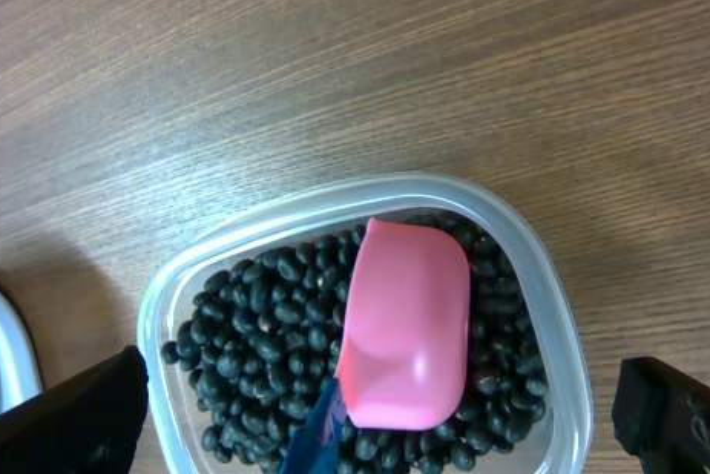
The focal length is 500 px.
width across the pink scoop @ 405,333: 4.1 cm
length estimate for the pink scoop @ 405,333: 6.7 cm
estimated depth of the bowl @ 290,220: 18.0 cm
the pink scoop @ 405,333 observed depth: 15.8 cm
